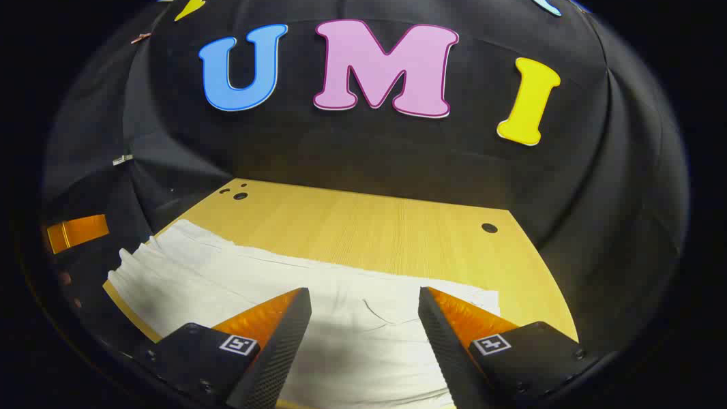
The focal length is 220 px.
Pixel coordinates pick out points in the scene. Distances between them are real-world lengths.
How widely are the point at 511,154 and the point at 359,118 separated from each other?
50.0 centimetres

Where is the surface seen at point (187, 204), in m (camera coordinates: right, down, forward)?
(-0.723, 0.005, 0.686)

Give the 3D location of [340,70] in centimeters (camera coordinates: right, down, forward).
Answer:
(-6.1, -40.1, 47.5)

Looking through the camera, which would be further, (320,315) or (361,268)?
(361,268)

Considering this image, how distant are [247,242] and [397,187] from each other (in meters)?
0.507

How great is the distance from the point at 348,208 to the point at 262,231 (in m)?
0.280

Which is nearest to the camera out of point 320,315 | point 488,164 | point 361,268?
point 320,315

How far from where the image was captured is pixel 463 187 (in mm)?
695

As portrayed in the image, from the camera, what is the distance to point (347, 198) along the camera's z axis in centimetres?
75.5

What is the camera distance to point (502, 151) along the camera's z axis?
57.4cm

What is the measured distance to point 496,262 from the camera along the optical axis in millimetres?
469

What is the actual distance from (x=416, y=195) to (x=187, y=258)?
74.9 centimetres

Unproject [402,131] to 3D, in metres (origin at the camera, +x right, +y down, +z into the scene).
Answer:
(0.113, -0.236, 0.589)

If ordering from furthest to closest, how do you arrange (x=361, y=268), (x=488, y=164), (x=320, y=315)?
(x=488, y=164) → (x=361, y=268) → (x=320, y=315)

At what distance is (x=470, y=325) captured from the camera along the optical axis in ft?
0.290

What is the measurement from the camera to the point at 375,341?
291 mm

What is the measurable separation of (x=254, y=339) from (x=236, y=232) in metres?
0.558

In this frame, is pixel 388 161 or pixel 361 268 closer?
pixel 361 268

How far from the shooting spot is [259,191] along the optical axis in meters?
0.764

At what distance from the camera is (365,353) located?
0.268 m

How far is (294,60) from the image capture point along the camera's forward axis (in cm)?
46.0

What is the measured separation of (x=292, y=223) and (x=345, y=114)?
38.5cm

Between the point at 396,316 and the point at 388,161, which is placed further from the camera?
the point at 388,161
